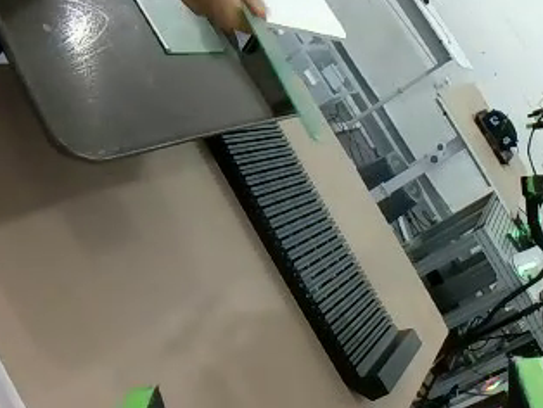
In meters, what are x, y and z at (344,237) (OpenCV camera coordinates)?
(0.115, 0.053, 0.981)

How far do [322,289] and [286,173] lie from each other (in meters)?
0.18

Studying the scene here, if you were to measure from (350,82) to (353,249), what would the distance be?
3163 millimetres

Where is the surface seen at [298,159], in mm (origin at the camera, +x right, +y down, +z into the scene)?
(41, -67, 957)

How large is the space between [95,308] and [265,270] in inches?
11.09

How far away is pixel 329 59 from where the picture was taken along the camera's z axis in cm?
391.0

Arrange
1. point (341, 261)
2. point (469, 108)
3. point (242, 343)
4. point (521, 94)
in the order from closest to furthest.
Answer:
1. point (242, 343)
2. point (341, 261)
3. point (469, 108)
4. point (521, 94)

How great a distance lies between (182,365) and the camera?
1.887 ft

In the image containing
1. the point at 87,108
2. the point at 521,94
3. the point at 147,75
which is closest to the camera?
the point at 87,108

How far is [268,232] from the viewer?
79.5 centimetres

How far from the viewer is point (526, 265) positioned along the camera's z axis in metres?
2.37

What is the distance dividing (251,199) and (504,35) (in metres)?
3.60

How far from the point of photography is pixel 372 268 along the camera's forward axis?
998 mm

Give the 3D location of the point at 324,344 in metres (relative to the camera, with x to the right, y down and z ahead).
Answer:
(0.066, 0.179, 0.782)

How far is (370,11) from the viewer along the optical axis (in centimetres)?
396.8

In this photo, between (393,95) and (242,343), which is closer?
(242,343)

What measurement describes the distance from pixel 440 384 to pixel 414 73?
207.1 centimetres

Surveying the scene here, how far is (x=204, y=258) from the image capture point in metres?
0.69

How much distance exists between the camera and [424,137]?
13.095 ft

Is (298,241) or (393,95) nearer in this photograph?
(298,241)

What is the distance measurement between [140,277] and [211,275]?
111mm

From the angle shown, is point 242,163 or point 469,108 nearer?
point 242,163

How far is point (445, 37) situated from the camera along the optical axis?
3.23m
